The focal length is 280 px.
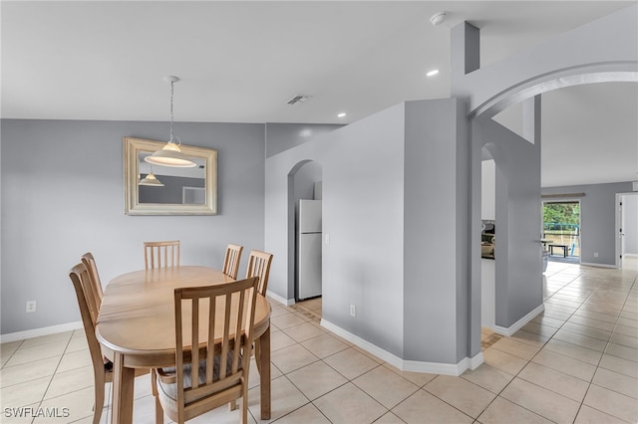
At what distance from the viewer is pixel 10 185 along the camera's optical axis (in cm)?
314

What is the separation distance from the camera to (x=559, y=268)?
7.38 meters

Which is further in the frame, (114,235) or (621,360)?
(114,235)

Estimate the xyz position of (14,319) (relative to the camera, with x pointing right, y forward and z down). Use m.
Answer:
(-3.38, 3.13, 1.20)

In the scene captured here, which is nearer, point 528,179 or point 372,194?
point 372,194

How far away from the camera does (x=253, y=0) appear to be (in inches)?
70.4

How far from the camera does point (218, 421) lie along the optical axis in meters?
1.86

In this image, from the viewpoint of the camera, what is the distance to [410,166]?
7.85 feet

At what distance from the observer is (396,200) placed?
8.07 feet

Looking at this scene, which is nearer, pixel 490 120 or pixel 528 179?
pixel 490 120

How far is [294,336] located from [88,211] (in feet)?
9.64

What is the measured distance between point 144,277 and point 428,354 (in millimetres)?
2642

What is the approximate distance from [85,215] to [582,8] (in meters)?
5.16

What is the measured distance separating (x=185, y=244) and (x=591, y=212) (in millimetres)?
10355

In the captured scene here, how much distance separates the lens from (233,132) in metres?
4.36

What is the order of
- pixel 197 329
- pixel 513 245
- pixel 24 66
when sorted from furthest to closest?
pixel 513 245 > pixel 24 66 > pixel 197 329

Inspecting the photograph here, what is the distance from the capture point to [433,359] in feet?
7.73

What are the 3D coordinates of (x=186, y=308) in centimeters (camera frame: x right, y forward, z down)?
(-85, 181, 62)

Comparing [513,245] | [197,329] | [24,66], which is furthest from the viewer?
[513,245]

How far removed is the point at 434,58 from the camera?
265 centimetres

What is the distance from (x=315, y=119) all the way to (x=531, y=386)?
13.4ft

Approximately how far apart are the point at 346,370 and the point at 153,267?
230 cm

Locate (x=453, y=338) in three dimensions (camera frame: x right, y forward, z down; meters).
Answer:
(1.09, 2.30, 1.04)
